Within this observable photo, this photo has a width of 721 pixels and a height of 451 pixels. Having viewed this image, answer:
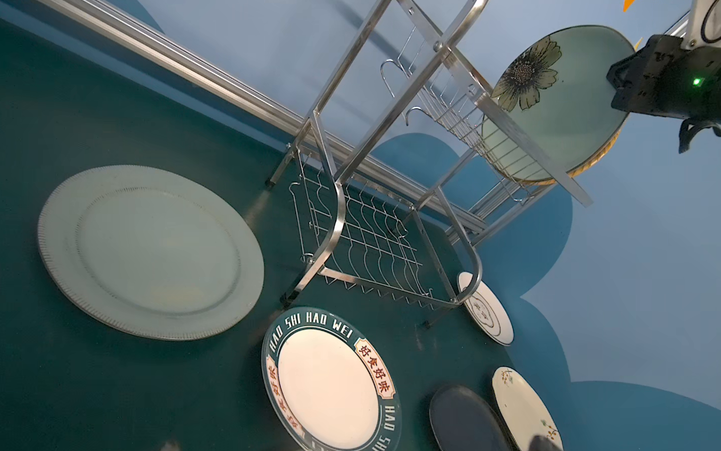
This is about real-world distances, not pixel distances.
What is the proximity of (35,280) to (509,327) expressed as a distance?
2.887 ft

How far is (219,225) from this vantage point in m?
0.439

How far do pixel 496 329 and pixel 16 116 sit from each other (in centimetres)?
89.9

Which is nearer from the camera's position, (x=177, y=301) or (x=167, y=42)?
(x=177, y=301)

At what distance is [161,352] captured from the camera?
0.312 m

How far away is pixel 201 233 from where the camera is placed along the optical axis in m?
0.415

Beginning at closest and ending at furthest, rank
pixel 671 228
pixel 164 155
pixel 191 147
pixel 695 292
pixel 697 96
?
1. pixel 697 96
2. pixel 164 155
3. pixel 191 147
4. pixel 695 292
5. pixel 671 228

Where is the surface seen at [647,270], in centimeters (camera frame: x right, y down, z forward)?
(59.3, 9.1, 71.1)

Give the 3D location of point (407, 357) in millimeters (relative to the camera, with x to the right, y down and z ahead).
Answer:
(77, 205, 541)

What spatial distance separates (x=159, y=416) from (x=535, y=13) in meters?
0.807

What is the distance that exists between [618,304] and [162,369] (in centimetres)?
85.3

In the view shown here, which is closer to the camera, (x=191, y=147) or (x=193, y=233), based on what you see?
(x=193, y=233)

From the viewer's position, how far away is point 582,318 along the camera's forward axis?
76.8 cm

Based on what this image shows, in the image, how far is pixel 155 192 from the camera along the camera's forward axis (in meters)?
0.406

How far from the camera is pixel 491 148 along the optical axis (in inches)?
20.99

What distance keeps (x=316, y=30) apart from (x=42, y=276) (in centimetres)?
48.1

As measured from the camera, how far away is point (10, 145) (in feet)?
1.134

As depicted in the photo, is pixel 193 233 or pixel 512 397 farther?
pixel 512 397

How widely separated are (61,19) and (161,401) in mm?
471

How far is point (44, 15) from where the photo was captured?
0.449 meters

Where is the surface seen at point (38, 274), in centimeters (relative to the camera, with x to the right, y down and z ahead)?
(-28.3, 4.0, 28.8)

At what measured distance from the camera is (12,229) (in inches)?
11.77

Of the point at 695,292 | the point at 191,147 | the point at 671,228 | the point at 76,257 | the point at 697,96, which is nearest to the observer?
the point at 76,257
